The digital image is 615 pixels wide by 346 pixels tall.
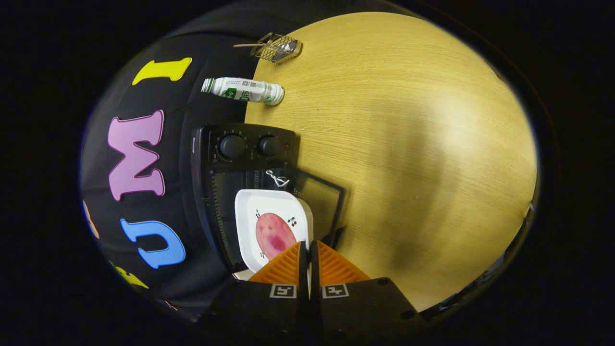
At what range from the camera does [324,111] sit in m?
0.26

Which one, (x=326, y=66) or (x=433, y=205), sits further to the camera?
(x=326, y=66)

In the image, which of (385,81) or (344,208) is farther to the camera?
(344,208)

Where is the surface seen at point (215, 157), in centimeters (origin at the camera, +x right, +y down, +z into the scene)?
(-13.3, -3.5, 18.9)

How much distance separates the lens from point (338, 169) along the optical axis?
0.870ft

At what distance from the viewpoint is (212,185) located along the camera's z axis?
20.0cm

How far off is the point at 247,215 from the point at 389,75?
33.6 cm

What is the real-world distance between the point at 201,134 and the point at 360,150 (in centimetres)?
23.2

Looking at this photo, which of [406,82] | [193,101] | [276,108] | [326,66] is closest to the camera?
[406,82]

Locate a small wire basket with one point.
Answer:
(278, 46)

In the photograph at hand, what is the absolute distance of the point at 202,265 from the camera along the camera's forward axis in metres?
0.55

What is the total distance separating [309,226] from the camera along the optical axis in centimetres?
14.6

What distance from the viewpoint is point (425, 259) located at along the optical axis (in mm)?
170

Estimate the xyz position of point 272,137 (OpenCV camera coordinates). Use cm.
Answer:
(-6.4, -7.8, 24.1)

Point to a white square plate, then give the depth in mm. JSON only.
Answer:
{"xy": [249, 206], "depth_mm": 225}

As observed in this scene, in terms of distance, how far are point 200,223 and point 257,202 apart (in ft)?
1.87

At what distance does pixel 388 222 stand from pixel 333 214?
101 mm

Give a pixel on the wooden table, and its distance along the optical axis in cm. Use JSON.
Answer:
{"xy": [408, 144], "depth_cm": 18.1}

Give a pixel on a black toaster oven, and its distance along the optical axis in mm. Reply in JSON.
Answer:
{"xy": [240, 144], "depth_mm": 200}

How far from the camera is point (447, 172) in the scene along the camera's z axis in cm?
14.8

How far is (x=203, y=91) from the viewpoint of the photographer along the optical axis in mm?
207
